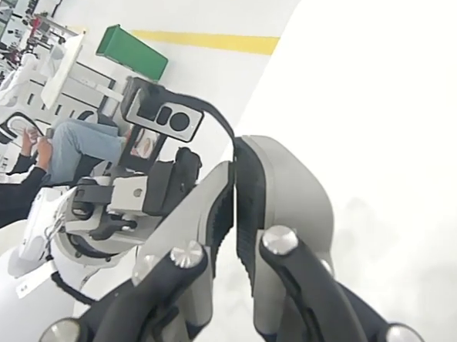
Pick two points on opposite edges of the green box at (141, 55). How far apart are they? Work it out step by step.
True span ≈ 48.5 cm
Edges: (102, 37), (165, 67)
Span in pixels = √((165 - 102)² + (67 - 37)²) = 70 px
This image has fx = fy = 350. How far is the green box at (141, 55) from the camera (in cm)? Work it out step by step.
Distance = focal length · true span / span in pixels = 350 · 48.5 / 70 = 242.5 cm
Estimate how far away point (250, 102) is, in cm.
54.6
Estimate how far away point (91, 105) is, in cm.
318.9
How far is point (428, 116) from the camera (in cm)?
32.5
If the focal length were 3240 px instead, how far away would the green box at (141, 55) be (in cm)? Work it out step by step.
Distance = focal length · true span / span in pixels = 3240 · 48.5 / 70 = 2244.9 cm
